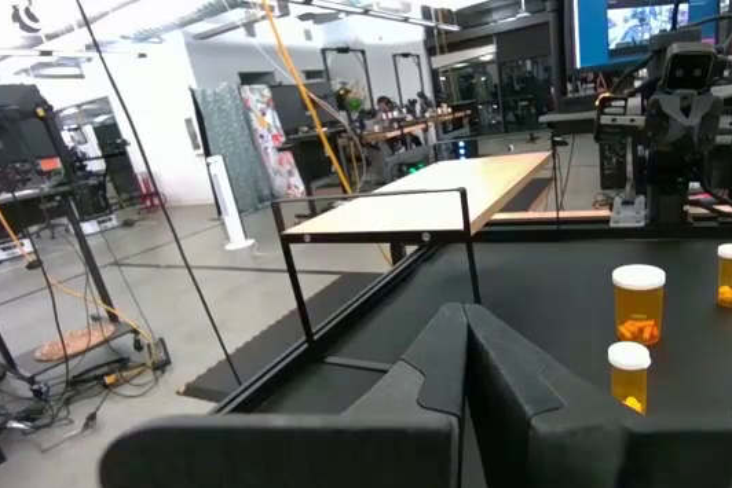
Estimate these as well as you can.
Suppose a half-photo thumbnail must include the small bottle at (x=628, y=352). Which half, left or right, should it show?
right
Would the white cap at (x=633, y=276) be right of centre in a horizontally flipped copy of this image?
no
If a curtain were drawn across the photo starting from the left edge, would the white cap at (x=633, y=276) be hidden before the centre is?
no
